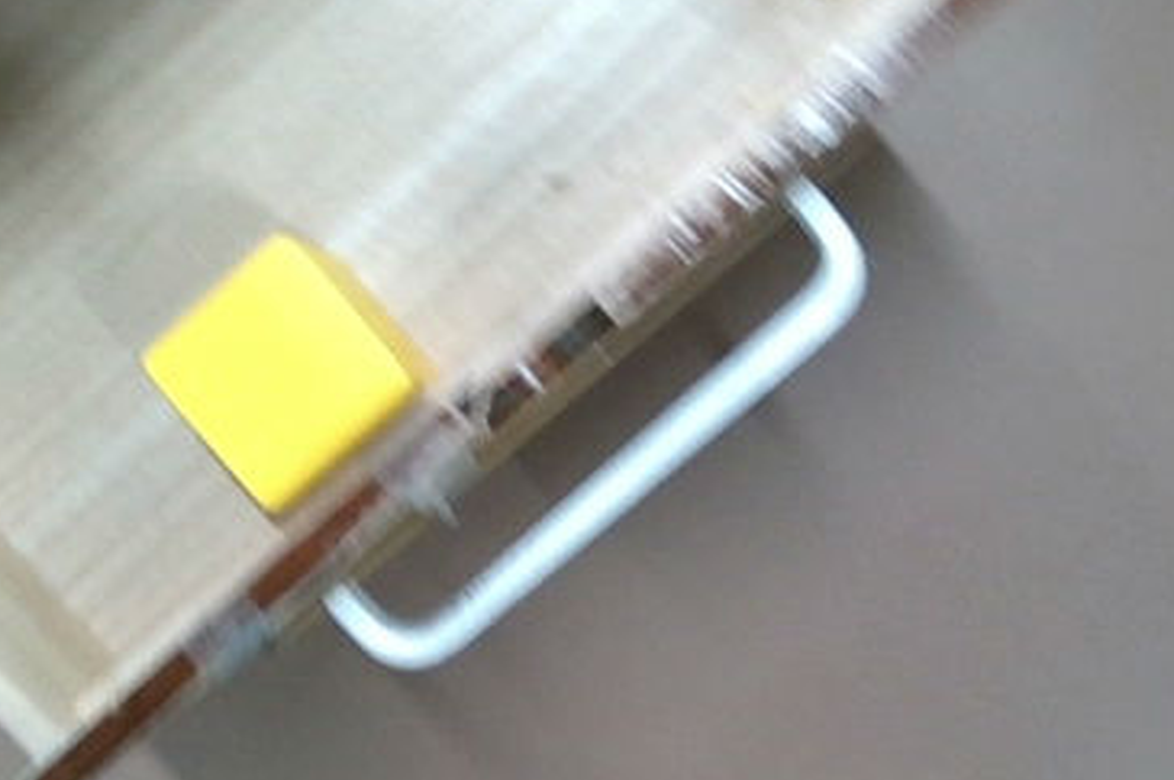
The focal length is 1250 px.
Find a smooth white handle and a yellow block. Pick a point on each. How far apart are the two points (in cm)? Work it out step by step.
Smooth white handle: at (820, 311), depth ≈ 31.5 cm
Yellow block: at (291, 369), depth ≈ 30.4 cm
Difference across the image ≈ 13.1 cm
Depth difference = 31.5 - 30.4 = 1.1 cm
Straight-line distance = √(difference across the image² + depth difference²) = √(13.1² + 1.1²) = 13.1 cm
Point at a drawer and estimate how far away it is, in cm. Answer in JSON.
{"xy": [504, 24], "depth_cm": 34.6}
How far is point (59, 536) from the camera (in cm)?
36.1
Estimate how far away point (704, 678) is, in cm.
47.6
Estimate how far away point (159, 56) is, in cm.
34.7
